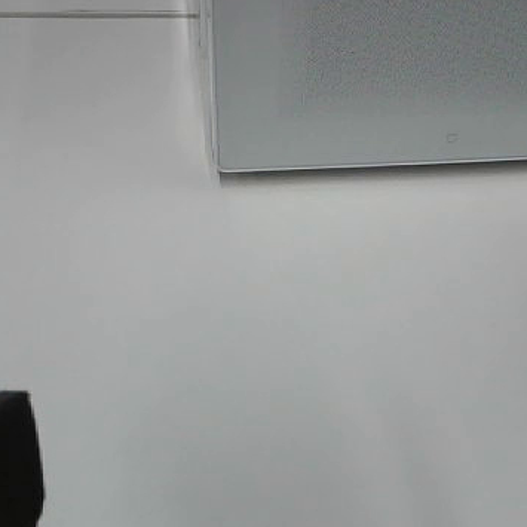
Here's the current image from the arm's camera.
Which direction and how far sideways to align the fingertips with the white microwave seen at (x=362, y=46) (cm)? Answer in a sentence. Taken left-right from the claw, the white microwave is located 2.0 cm to the right.
how far forward along the approach axis is the white microwave relative to the finger tips
Report lengths in cm. Answer in a sentence. The forward distance from the fingertips along the gripper's axis to the white microwave is 37.4 cm.
